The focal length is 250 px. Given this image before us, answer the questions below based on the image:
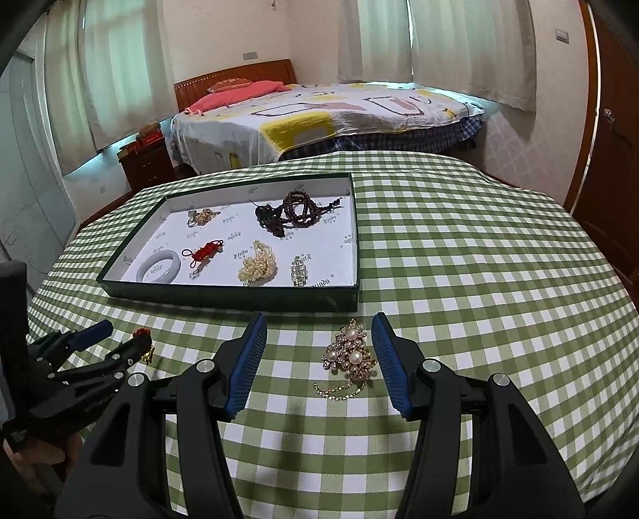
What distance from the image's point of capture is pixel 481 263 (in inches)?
9.12

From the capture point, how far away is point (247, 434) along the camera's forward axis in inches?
5.33

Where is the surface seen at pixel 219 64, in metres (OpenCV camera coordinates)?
(-1.051, -2.027, 1.832)

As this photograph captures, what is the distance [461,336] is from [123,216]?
25.72 inches

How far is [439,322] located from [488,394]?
139mm

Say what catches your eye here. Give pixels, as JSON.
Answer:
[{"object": "red knot charm", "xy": [140, 331]}]

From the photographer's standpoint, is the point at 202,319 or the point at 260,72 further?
the point at 260,72

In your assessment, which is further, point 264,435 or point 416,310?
point 416,310

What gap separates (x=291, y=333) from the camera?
0.199 meters

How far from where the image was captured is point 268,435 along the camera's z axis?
0.135m

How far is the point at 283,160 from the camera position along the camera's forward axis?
57.4cm

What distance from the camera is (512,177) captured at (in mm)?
1198

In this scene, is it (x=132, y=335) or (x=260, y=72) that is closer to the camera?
(x=132, y=335)

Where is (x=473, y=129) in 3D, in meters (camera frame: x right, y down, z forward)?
(0.892, -0.737, 1.078)

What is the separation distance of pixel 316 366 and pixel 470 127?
1.492 m

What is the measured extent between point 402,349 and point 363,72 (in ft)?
7.070

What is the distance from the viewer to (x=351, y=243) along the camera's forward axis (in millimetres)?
272

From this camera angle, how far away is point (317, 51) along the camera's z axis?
1.876m
